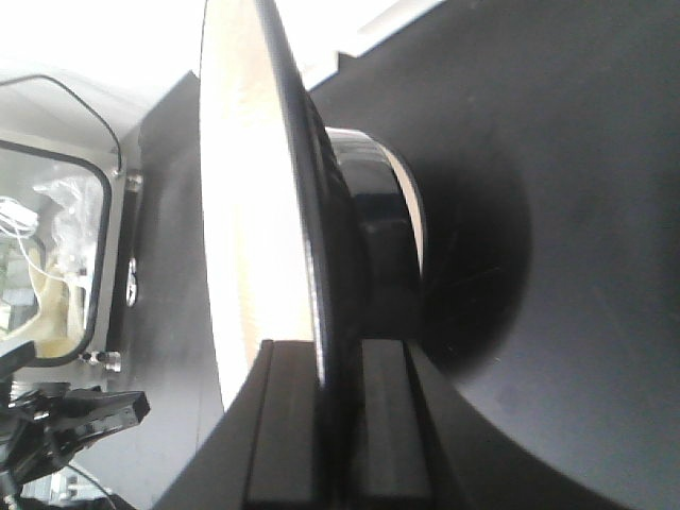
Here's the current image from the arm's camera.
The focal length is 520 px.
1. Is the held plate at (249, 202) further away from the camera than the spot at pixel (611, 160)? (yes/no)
no
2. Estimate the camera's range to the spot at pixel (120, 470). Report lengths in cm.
88.2 cm
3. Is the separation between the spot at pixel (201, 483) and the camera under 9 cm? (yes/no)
yes
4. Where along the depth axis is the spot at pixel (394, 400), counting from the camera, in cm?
9.0 cm
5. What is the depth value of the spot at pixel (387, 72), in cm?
49.3 cm
